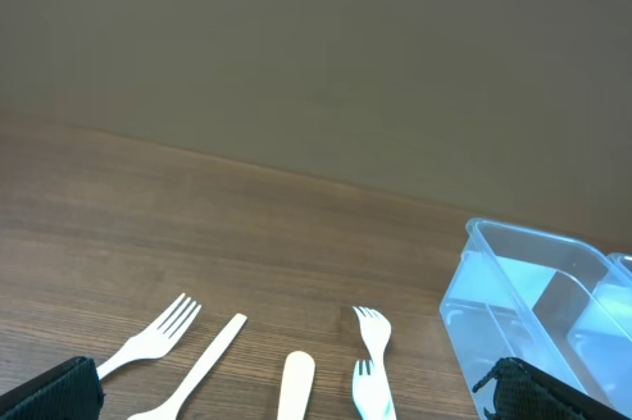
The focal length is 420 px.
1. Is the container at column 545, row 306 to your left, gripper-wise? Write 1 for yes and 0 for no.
0
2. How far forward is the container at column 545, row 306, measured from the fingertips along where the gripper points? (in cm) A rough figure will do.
27 cm.
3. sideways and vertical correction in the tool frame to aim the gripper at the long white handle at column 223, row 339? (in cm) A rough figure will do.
Left by 6 cm; down by 14 cm.
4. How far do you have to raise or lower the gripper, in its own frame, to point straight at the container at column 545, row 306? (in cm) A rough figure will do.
Down by 18 cm.
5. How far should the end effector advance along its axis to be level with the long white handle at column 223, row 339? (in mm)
180 mm.
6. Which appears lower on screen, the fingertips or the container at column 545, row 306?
The fingertips.
